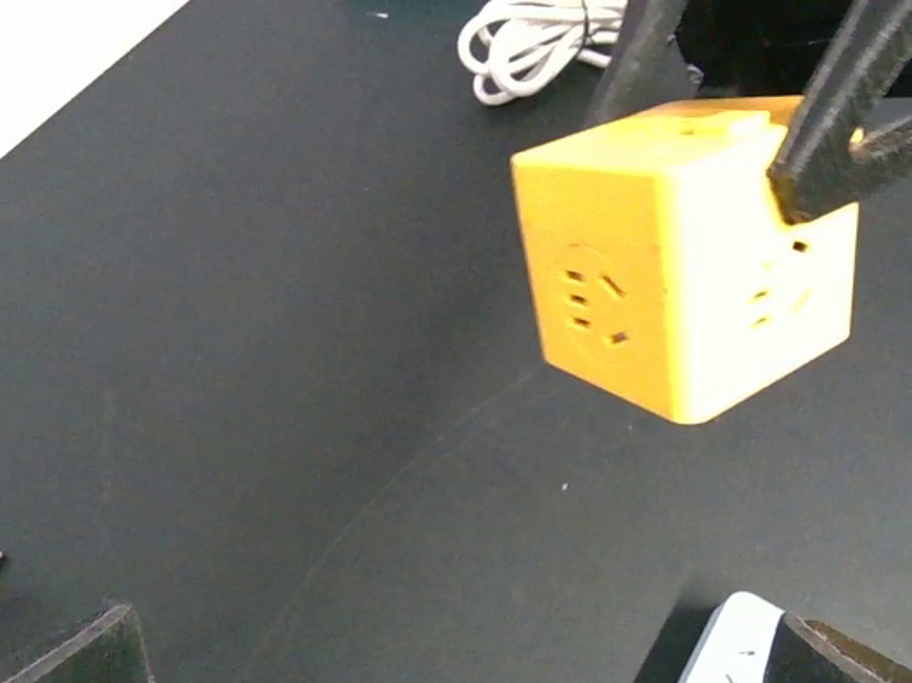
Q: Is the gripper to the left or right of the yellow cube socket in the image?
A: left
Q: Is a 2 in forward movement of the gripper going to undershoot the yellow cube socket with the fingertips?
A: yes
